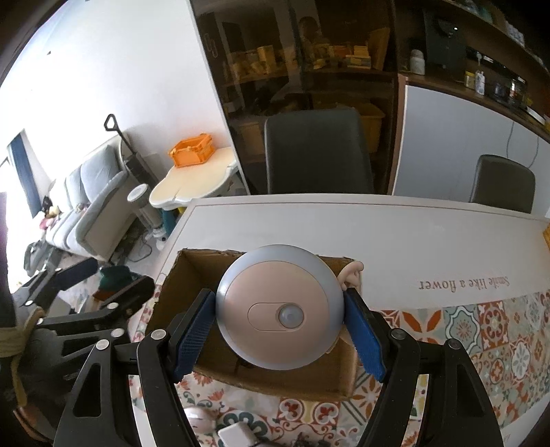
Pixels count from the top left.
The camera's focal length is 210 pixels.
The camera is separated from the round pink-and-grey lamp at (280, 309) by 0.09 m.
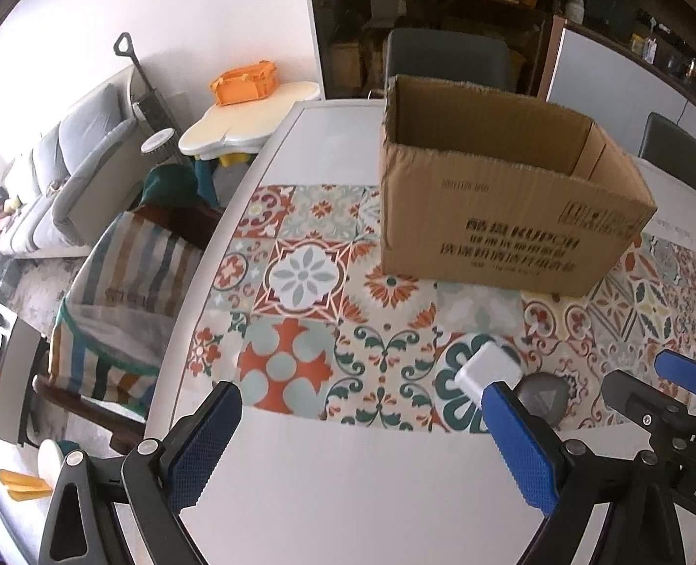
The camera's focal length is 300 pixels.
The camera is separated from pixel (551, 358) by 0.24 m.
